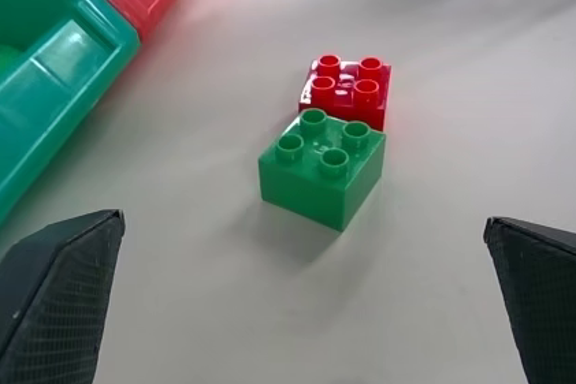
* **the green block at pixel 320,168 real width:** 36 mm.
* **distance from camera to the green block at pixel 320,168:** 172 mm.
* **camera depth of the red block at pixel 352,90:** 203 mm.
